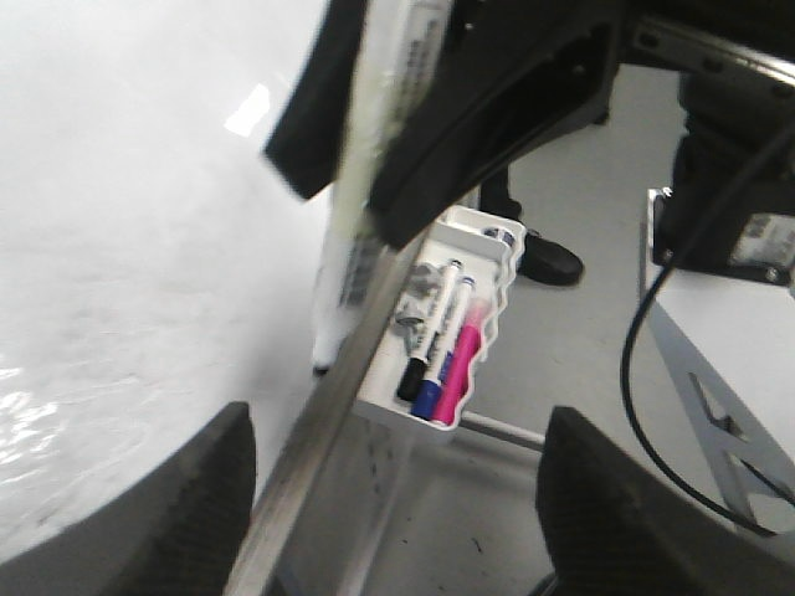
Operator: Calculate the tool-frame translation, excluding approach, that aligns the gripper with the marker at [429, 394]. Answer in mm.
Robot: right 27 and down 171
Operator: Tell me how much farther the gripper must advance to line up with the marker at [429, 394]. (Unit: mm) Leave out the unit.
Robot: 295
